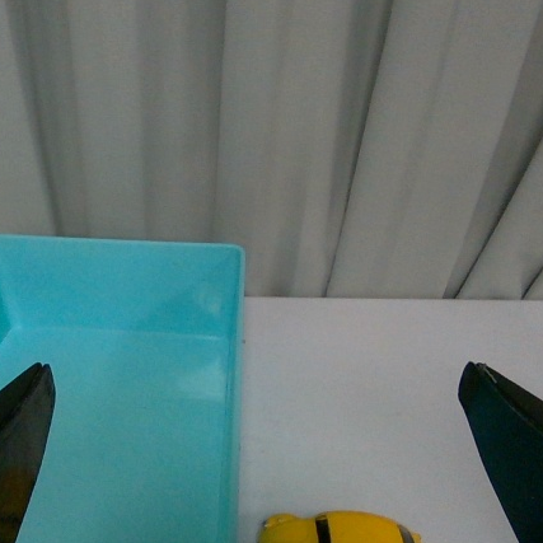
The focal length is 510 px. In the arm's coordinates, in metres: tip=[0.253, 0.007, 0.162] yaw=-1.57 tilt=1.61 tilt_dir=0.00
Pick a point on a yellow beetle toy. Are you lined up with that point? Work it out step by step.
Yellow beetle toy: pixel (338, 537)
Going straight down, the gripper lands: below the picture
Error right in the picture ≈ 0.072 m
Error up in the picture ≈ 0.099 m
Picture right, in the arm's axes = (cos(yaw), sin(yaw)) = (cos(-1.57), sin(-1.57)) = (0.001, -1.000)
Picture up, in the arm's axes = (-sin(yaw), cos(yaw)) = (1.000, 0.001)
Move = error right × picture right + error up × picture up = 0.072 × (0.001, -1.000) + 0.099 × (1.000, 0.001) = (0.099, -0.072) m
Goal = tip + move = (0.253, 0.007) + (0.099, -0.072) = (0.352, -0.065) m
Distance to move = √(0.099² + (-0.072)²) = 0.122 m
Lined up (within 0.02 m)? 0.122 ≥ 0.02, so no
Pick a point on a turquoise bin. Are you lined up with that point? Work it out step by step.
Turquoise bin: pixel (122, 369)
Going straight down, the gripper lands: below the picture
Error right in the picture ≈ -0.076 m
Error up in the picture ≈ 0.283 m
Picture right, in the arm's axes = (cos(yaw), sin(yaw)) = (cos(-1.57), sin(-1.57)) = (0.001, -1.000)
Picture up, in the arm's axes = (-sin(yaw), cos(yaw)) = (1.000, 0.001)
Move = error right × picture right + error up × picture up = -0.076 × (0.001, -1.000) + 0.283 × (1.000, 0.001) = (0.283, 0.076) m
Goal = tip + move = (0.253, 0.007) + (0.283, 0.076) = (0.536, 0.083) m
Distance to move = √(0.283² + 0.076²) = 0.293 m
Lined up (within 0.02 m)? 0.293 ≥ 0.02, so no
